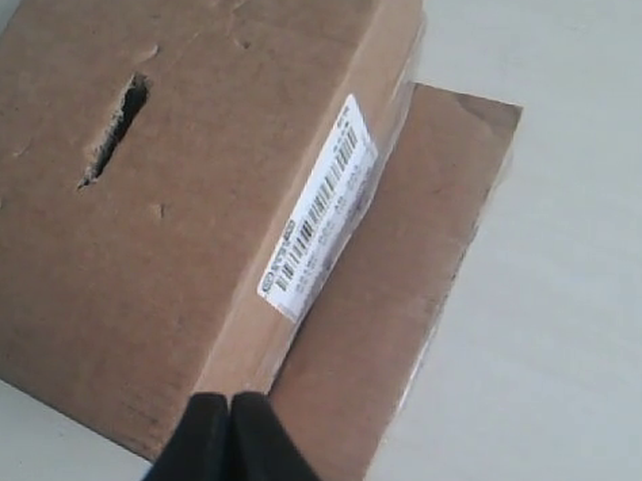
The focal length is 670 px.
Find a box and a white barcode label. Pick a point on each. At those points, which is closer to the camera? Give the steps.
Box: pixel (121, 232), depth ≈ 22.5 cm
White barcode label: pixel (331, 194), depth ≈ 24.9 cm
Compare the depths: 22.5 < 24.9
Answer: box
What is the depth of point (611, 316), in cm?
28.8
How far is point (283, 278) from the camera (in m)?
0.238
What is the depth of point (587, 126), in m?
0.313
